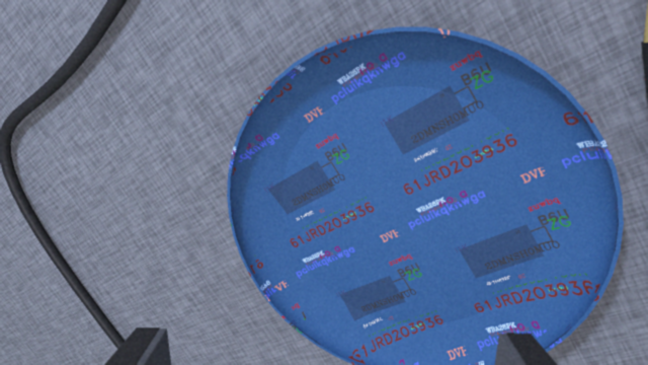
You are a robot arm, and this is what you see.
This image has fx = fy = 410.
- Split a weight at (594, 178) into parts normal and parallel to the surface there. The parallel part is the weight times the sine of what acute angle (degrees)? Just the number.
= 35
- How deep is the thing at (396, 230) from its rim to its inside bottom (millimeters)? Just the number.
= 15
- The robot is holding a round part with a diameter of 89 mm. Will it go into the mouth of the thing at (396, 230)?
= Yes.
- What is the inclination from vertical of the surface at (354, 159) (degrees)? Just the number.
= 90
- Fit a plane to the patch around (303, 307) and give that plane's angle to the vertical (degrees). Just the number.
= 60
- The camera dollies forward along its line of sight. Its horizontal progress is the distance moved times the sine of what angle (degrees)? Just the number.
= 28
